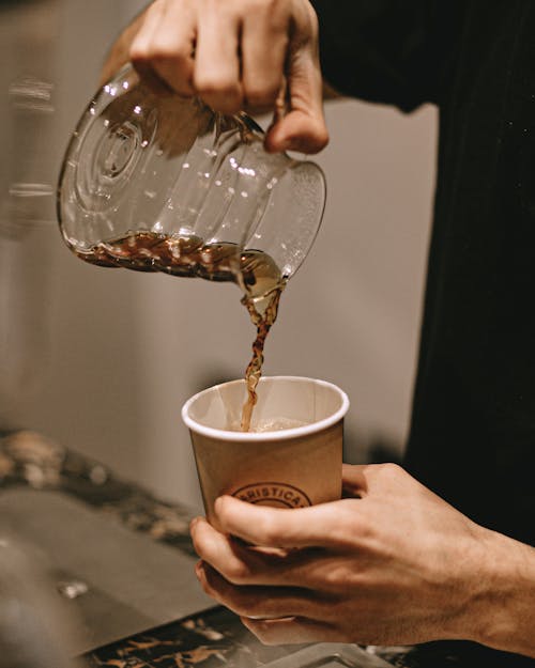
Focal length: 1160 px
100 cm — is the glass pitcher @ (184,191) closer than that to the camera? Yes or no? yes
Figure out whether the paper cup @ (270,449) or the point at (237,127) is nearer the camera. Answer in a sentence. I'd say the paper cup @ (270,449).
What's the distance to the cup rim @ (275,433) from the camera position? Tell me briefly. Maybe 52.8 cm.
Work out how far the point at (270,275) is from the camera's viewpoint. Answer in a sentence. Its depth is about 60.7 cm.
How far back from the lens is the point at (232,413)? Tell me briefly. About 60.1 cm.
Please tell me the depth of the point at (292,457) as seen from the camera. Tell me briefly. 53.4 cm.
